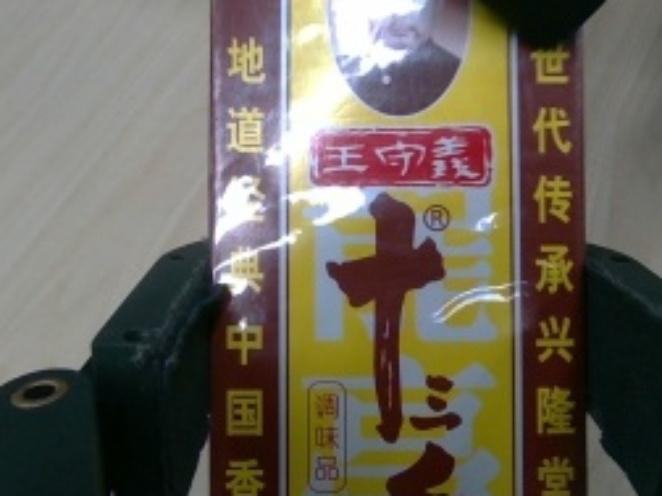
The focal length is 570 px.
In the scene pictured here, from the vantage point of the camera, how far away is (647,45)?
19.6cm

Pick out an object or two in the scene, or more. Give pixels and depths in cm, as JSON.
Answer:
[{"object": "yellow-and-maroon cardboard box", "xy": [382, 258], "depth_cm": 8.1}]

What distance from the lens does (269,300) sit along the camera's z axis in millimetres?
82

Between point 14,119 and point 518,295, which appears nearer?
point 518,295

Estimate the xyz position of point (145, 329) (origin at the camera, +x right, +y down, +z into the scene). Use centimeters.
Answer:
(-2.3, 1.0, 7.0)

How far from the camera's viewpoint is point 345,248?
8.1cm

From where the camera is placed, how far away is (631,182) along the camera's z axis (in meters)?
0.17

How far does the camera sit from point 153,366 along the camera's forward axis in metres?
0.07

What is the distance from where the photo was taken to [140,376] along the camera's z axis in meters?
0.07

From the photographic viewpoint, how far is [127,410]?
0.07 meters

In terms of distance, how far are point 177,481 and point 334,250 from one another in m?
0.04

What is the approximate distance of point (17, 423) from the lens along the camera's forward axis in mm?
59

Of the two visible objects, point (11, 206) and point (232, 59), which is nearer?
point (232, 59)

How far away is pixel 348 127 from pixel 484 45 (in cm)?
2.3

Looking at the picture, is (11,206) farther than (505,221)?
Yes

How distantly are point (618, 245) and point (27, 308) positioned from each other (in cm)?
21.7

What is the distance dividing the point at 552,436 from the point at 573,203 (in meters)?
0.03

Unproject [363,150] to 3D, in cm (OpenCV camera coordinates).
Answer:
(0.5, -1.4, 8.2)
